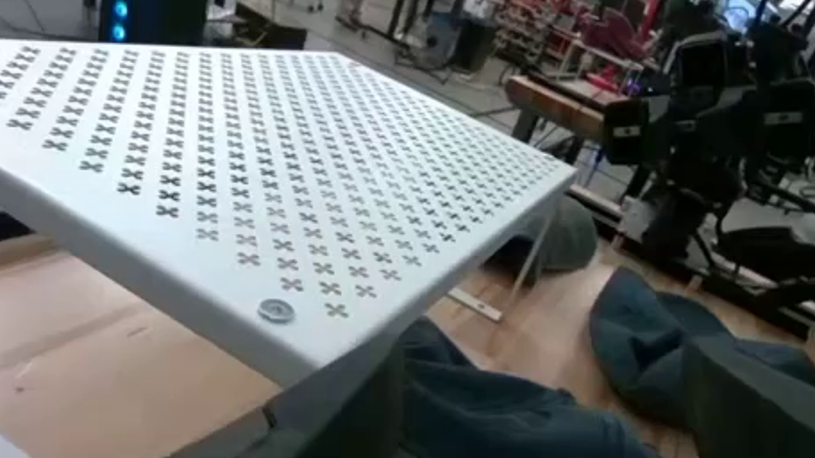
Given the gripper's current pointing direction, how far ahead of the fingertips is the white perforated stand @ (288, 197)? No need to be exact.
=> Close to 10 centimetres.
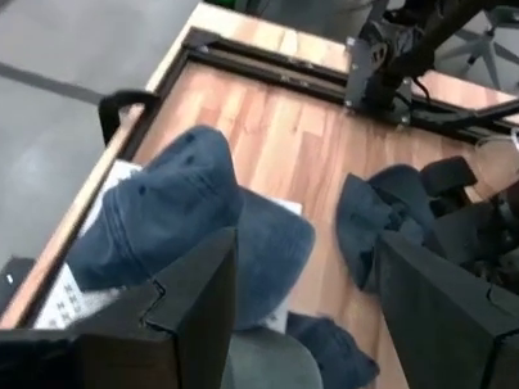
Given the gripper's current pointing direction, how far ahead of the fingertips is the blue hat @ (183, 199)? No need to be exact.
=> Close to 25 centimetres.
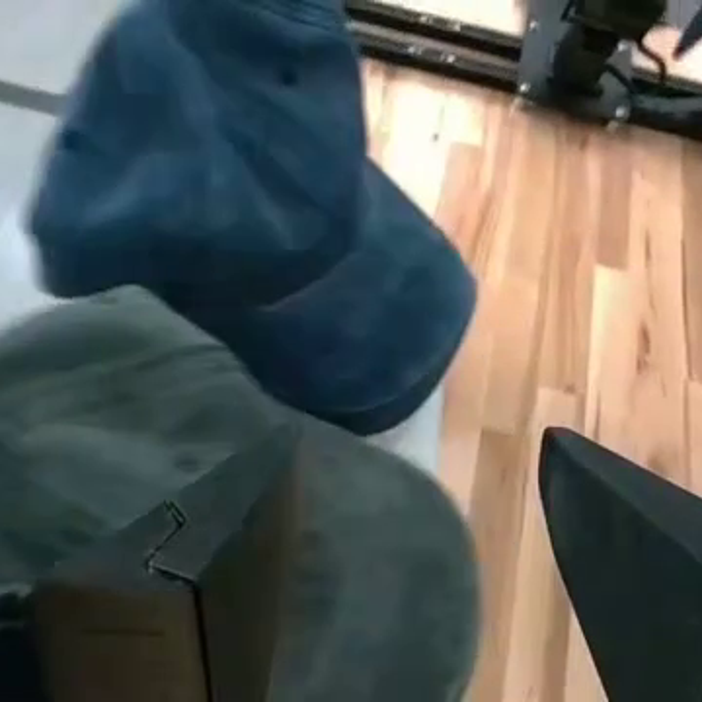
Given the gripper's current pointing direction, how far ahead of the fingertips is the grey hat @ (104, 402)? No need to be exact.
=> Close to 9 centimetres.
